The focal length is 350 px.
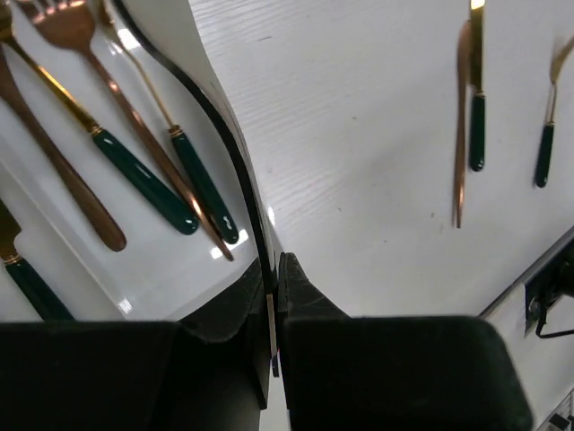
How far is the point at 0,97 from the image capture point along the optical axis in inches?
6.68

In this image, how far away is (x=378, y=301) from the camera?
0.371m

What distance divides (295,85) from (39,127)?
0.529 ft

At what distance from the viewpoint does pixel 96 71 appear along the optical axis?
18.7 centimetres

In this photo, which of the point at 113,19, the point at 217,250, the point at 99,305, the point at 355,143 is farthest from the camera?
the point at 355,143

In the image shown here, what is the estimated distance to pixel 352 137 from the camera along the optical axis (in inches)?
11.62

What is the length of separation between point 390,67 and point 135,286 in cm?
26.3

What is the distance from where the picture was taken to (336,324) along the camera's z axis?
34 millimetres

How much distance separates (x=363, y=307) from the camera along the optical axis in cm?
36.2

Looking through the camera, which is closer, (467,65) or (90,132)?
(90,132)

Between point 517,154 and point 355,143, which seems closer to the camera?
point 355,143

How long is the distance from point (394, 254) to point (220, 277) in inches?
7.53

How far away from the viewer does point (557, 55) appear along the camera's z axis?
0.420 meters

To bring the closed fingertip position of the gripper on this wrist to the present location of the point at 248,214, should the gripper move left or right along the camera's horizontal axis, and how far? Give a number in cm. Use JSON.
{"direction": "left", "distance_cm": 2.4}

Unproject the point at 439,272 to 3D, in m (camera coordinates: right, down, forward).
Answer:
(0.178, 0.062, 0.416)

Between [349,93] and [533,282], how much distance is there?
1.557ft

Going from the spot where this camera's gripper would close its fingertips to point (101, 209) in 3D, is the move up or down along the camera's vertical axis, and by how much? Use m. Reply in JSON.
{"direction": "up", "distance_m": 0.023}

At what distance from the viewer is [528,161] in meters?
0.454

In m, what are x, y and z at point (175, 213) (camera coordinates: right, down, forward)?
(-0.072, -0.005, 0.220)

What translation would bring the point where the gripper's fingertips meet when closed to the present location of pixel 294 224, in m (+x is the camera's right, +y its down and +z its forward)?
(0.010, -0.013, 0.139)

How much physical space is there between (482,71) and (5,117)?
39.8 cm

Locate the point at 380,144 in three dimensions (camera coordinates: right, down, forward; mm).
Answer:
(81, -68, 313)

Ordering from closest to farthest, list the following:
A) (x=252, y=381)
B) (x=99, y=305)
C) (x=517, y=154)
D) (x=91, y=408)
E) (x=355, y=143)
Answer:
1. (x=91, y=408)
2. (x=252, y=381)
3. (x=99, y=305)
4. (x=355, y=143)
5. (x=517, y=154)

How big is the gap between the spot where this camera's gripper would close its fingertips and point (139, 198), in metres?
0.113

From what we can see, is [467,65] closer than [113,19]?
No

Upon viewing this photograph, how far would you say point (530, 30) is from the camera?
1.247 ft

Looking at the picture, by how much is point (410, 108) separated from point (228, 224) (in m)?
0.202
